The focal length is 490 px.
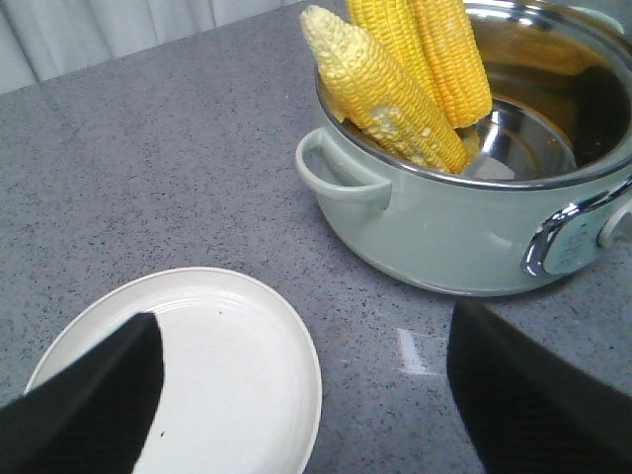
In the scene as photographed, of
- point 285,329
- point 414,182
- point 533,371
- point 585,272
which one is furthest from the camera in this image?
point 585,272

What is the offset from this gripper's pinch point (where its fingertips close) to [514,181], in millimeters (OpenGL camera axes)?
(121, 49, -163)

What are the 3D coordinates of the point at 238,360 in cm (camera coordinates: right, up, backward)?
(-4.9, -10.6, -35.6)

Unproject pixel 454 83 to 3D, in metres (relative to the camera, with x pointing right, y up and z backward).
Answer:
(0.121, 0.107, -0.399)

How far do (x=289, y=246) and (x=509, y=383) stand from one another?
351mm

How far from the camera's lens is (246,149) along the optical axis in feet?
1.715

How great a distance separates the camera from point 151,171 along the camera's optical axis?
50.7 centimetres

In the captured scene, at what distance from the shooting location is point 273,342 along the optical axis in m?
0.359

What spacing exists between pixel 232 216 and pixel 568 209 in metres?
0.280

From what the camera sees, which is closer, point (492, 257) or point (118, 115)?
point (492, 257)

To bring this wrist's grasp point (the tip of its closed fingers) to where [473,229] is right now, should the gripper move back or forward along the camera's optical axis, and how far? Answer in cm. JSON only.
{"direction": "forward", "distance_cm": 18.6}

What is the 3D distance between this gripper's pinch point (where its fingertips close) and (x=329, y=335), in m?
0.262

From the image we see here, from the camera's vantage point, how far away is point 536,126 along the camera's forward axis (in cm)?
43.8

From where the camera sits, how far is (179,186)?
1.608 ft

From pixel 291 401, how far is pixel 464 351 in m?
0.253

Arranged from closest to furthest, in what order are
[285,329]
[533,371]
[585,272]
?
1. [533,371]
2. [285,329]
3. [585,272]

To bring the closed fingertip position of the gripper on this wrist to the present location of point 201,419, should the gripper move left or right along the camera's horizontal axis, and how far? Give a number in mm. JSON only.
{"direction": "left", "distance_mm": 70}

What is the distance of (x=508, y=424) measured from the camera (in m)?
0.083

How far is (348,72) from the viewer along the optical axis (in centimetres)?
29.3

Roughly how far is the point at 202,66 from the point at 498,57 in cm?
36.4

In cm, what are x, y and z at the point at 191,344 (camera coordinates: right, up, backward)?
(-8.5, -9.7, -36.6)

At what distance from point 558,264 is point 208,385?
0.250 metres

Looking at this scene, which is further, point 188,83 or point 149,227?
point 188,83

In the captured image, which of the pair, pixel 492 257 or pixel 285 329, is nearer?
pixel 492 257

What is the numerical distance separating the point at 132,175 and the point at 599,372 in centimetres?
44.1

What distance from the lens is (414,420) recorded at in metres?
0.330

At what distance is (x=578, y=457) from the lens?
0.214ft
